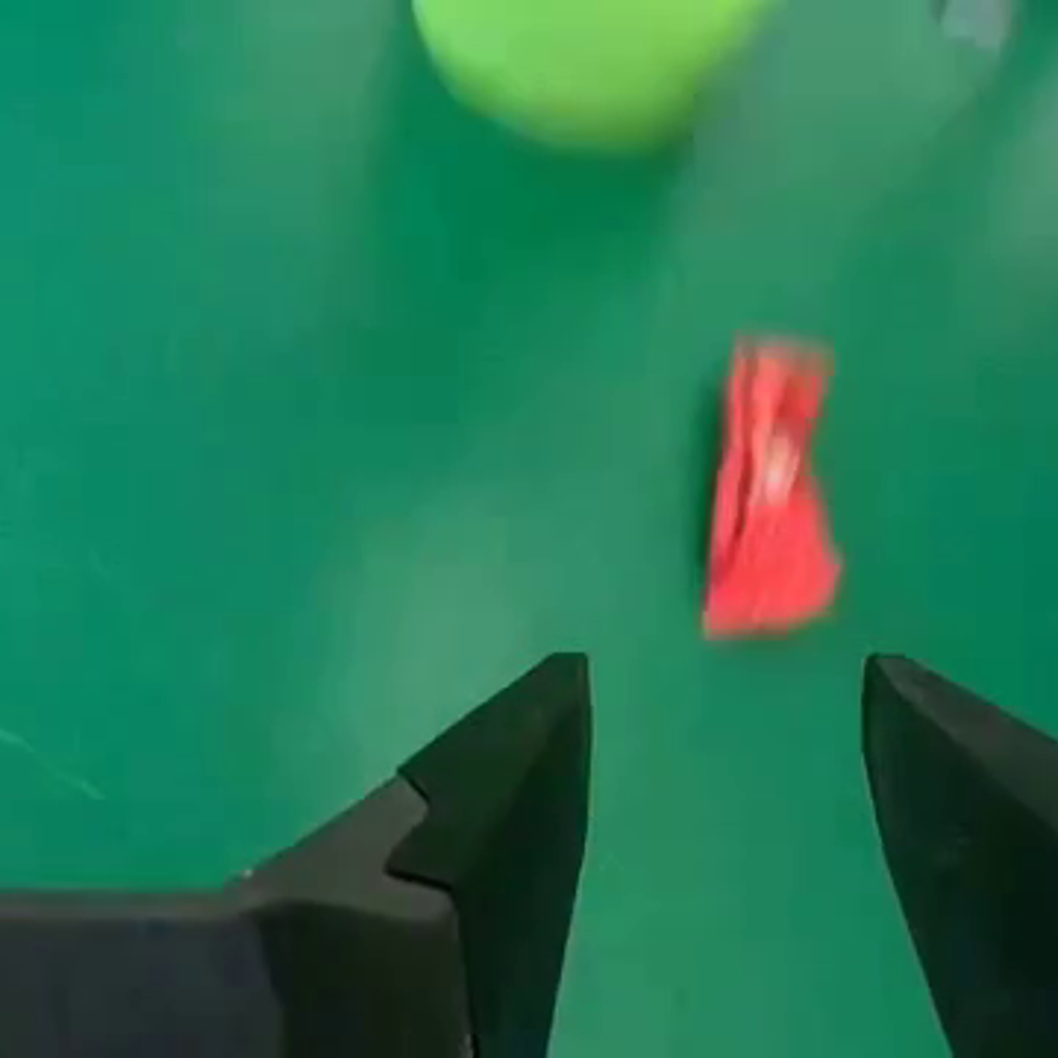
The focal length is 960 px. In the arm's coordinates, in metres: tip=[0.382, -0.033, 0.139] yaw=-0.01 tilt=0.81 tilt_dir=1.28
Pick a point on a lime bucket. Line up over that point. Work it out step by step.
Lime bucket: at (583, 48)
Spot straight below the gripper: (531, 845)
Error right in the image ≈ -0.005 m (as if seen from straight overhead; perspective puts the point's pixel right of the landing spot)
Error up in the image ≈ 0.218 m
Image right, in the arm's axes = (cos(yaw), sin(yaw)) = (cos(-0.01), sin(-0.01)) = (1.000, -0.010)
Image up, in the arm's axes = (-sin(yaw), cos(yaw)) = (0.010, 1.000)
Move = error right * image right + error up * image up = -0.005 * (1.000, -0.010) + 0.218 * (0.010, 1.000) = (-0.003, 0.218) m
Goal = tip + move = (0.382, -0.033) + (-0.003, 0.218) = (0.379, 0.185) m
Distance to move = sqrt((-0.003)^2 + 0.218^2) = 0.218 m
Already lined up (within 0.02 m)? 0.218 >= 0.02, so no
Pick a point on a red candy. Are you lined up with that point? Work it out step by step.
Red candy: at (768, 530)
Spot straight below the gripper: (531, 845)
Error right in the image ≈ 0.062 m
Error up in the image ≈ 0.087 m
Image right, in the arm's axes = (cos(yaw), sin(yaw)) = (cos(-0.01), sin(-0.01)) = (1.000, -0.010)
Image up, in the arm's axes = (-sin(yaw), cos(yaw)) = (0.010, 1.000)
Move = error right * image right + error up * image up = 0.062 * (1.000, -0.010) + 0.087 * (0.010, 1.000) = (0.063, 0.086) m
Goal = tip + move = (0.382, -0.033) + (0.063, 0.086) = (0.445, 0.053) m
Distance to move = sqrt(0.063^2 + 0.086^2) = 0.107 m
Lined up (within 0.02 m)? 0.107 >= 0.02, so no
